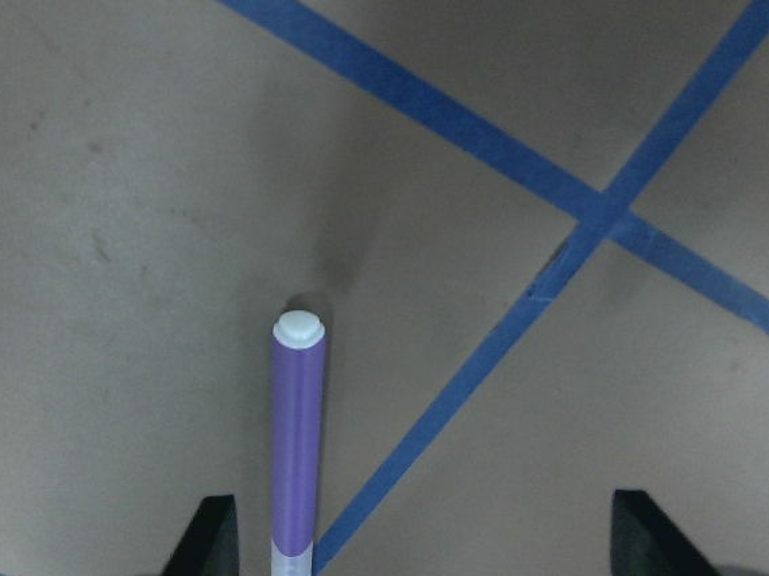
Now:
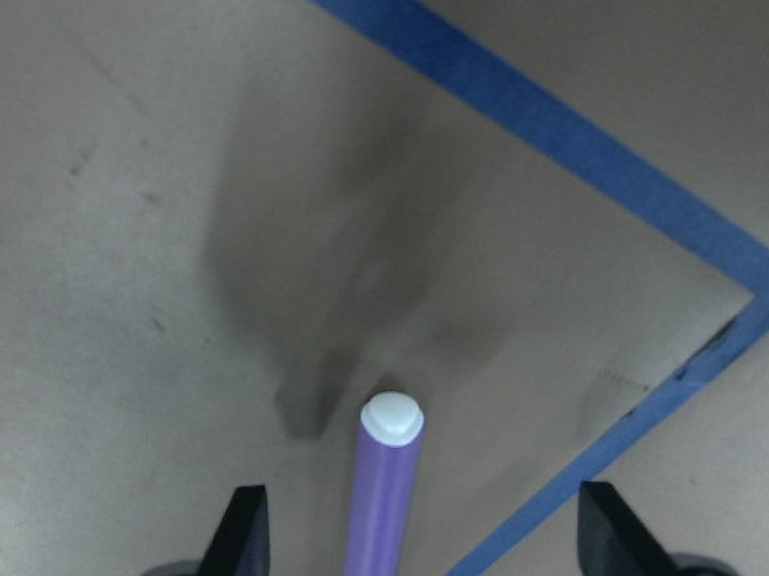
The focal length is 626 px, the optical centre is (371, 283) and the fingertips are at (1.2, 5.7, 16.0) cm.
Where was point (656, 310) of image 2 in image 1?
[502, 235]
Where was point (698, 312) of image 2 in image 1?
[536, 236]
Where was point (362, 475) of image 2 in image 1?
[278, 378]
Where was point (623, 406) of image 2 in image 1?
[490, 321]
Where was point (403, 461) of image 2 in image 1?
[308, 363]
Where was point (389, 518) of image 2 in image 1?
[303, 417]
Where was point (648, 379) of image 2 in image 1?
[506, 296]
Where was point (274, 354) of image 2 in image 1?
[200, 278]
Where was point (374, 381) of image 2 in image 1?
[284, 301]
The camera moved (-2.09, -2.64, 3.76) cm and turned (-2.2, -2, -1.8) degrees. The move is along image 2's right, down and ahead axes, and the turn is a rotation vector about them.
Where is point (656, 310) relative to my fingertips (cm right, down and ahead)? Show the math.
Match in image 1: (502, 235)
Lens distortion: small
Without the rotation = (502, 235) rotated by (2.2, 2, 1.8) degrees = (527, 215)
Parallax in x = 527 - 656 = -129 px
Pixels from centre = 527 - 371 = 156 px
Depth = (focal length × move right - pixels from centre × move ahead) / parallax = (626 × (-2.09) - 156 × 3.76) / (-129) = (-1308.34 - 586.56) / (-129) = -1894.9 / (-129) = 14.7 cm
Right of the camera = (x - centre x) × depth / focal length = (656 - 371) × 14.7 / 626 = 6.7 cm
Down from the camera = (y - centre y) × depth / focal length = (310 - 283) × 14.7 / 626 = 0.6 cm
From the fingertips = (right, down, depth) - fingertips = (6.7, 0.6, 14.7) - (1.2, 5.7, 16.0) = (5.5, -5.1, -1.3) cm
Would the fingertips close on that exact spot? no
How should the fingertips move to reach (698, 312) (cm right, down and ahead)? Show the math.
Match in image 1: (536, 236)
Lens distortion: small
Without the rotation = (536, 236) rotated by (2.2, 2, 1.8) degrees = (562, 217)
Parallax in x = 562 - 698 = -136 px
Pixels from centre = 562 - 371 = 191 px
Depth = (focal length × move right - pixels from centre × move ahead) / parallax = (626 × (-2.09) - 191 × 3.76) / (-136) = (-1308.34 - 718.16) / (-136) = -2026.5 / (-136) = 14.9 cm
Right of the camera = (x - centre x) × depth / focal length = (698 - 371) × 14.9 / 626 = 7.8 cm
Down from the camera = (y - centre y) × depth / focal length = (312 - 283) × 14.9 / 626 = 0.7 cm
From the fingertips = (right, down, depth) - fingertips = (7.8, 0.7, 14.9) - (1.2, 5.7, 16.0) = (6.6, -5.0, -1.1) cm
Would the fingertips close on that exact spot? no
